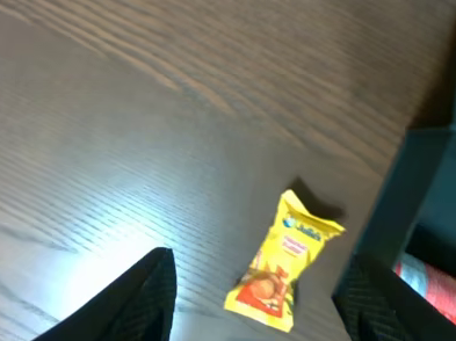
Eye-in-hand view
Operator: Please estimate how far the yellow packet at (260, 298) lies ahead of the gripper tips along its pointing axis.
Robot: 6.6 inches.
